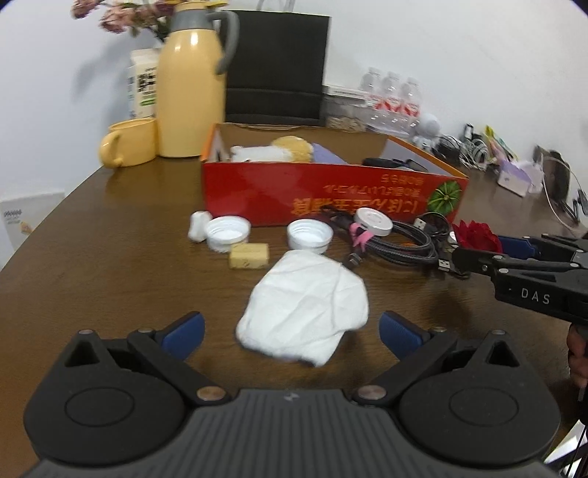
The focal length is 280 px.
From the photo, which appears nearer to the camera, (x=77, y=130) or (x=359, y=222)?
(x=359, y=222)

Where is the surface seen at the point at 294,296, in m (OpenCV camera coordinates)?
(0.001, 0.034, 0.183)

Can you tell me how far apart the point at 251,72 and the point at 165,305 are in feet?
1.81

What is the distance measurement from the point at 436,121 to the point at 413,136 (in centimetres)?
8.9

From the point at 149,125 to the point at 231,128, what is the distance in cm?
16.2

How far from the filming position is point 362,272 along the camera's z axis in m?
0.24

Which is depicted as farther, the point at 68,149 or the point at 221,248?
the point at 68,149

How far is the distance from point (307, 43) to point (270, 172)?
46.2 cm

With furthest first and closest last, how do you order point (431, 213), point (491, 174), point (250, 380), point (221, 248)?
1. point (491, 174)
2. point (431, 213)
3. point (221, 248)
4. point (250, 380)

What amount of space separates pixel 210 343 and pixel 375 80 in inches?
29.80

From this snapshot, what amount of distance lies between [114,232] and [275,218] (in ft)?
0.58

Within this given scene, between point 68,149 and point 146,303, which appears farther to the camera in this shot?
point 68,149

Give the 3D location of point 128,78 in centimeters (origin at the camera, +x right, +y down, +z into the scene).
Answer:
(-35.6, -36.4, 43.6)

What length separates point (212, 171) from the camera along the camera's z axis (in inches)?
9.18

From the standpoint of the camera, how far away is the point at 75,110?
0.55 metres

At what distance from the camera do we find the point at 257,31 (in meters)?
0.47

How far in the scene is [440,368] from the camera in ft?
0.25

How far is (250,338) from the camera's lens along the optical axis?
0.494 feet

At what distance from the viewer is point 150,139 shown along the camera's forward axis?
43.2 centimetres

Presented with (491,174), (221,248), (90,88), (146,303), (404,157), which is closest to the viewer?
(146,303)

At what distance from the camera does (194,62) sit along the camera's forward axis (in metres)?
0.38

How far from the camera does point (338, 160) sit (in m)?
0.41

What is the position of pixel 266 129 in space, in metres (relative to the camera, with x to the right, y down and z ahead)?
(-0.044, -0.194, 0.431)
